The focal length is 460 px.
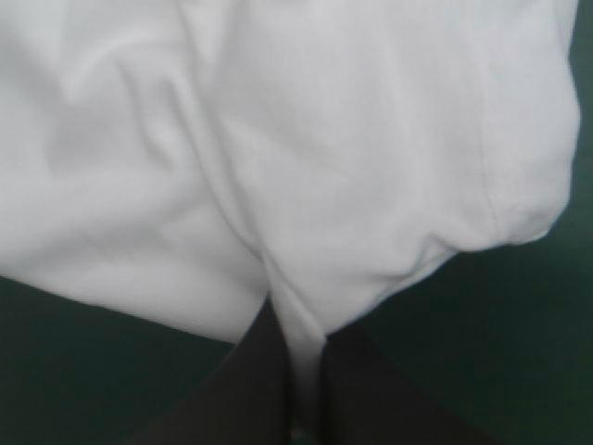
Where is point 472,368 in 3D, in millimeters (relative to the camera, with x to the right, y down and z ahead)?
(55, 52, 144)

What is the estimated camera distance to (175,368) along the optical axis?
0.575ft

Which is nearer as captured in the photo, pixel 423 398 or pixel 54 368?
pixel 423 398

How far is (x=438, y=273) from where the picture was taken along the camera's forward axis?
138 millimetres

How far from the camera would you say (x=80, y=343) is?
0.610ft

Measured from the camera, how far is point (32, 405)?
0.663 feet

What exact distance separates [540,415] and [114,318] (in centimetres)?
15.1

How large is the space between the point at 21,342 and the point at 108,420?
5.0 cm

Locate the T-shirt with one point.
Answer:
(278, 139)

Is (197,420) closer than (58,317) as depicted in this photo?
Yes

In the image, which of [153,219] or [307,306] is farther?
[153,219]

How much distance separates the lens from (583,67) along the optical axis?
117 millimetres

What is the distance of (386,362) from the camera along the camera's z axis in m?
0.083

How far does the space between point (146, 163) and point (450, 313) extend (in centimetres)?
10.5

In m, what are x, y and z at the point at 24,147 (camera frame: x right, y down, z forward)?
(-0.092, -0.018, 0.158)

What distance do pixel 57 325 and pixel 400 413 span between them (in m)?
0.165

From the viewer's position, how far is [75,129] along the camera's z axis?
0.152 metres

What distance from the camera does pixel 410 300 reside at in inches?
5.59
